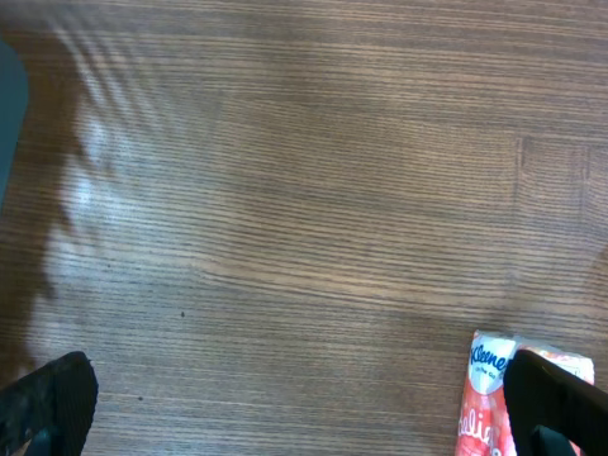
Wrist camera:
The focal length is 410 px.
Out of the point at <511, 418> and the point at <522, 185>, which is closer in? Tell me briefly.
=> Going with the point at <511, 418>.
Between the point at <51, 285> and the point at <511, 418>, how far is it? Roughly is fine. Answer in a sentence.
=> I get 210 millimetres.
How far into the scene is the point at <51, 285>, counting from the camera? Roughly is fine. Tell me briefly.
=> Somewhere near 207 millimetres.
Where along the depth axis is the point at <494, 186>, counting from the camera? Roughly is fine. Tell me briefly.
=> About 219 millimetres.
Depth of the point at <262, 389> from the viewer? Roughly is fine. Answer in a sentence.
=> I'd say 202 millimetres.
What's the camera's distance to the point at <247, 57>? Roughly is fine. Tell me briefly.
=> Around 227 millimetres.
